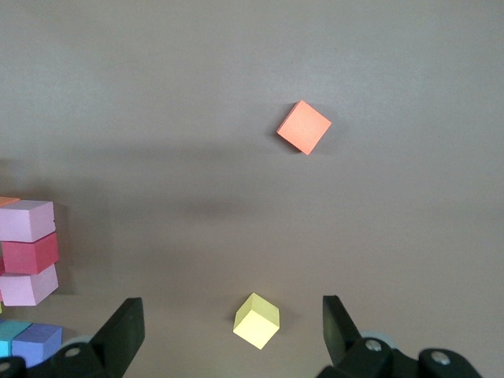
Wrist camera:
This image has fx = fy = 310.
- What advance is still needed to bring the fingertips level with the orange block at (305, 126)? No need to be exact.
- roughly 32 cm
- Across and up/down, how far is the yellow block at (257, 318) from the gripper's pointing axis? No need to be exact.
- right by 2 cm, down by 22 cm
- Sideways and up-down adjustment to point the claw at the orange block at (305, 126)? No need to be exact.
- right by 9 cm, up by 12 cm
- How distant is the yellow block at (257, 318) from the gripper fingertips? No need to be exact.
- roughly 42 cm
